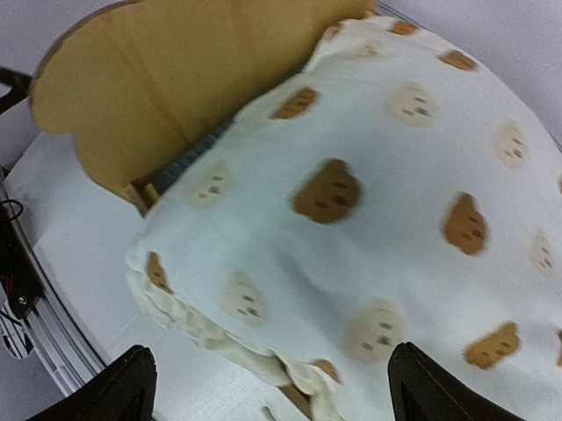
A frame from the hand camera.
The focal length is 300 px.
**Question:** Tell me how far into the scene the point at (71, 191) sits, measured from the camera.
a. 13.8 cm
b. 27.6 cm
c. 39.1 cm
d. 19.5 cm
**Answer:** c.

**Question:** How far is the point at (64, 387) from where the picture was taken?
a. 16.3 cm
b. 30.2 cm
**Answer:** b.

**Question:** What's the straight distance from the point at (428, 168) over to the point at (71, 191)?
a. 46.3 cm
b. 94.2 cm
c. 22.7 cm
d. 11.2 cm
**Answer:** a.

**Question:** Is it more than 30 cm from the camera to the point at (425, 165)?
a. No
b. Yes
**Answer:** a.

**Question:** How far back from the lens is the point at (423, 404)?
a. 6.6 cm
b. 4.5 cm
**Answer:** a.

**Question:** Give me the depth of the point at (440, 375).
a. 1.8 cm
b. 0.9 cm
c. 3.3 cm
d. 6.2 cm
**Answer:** d.

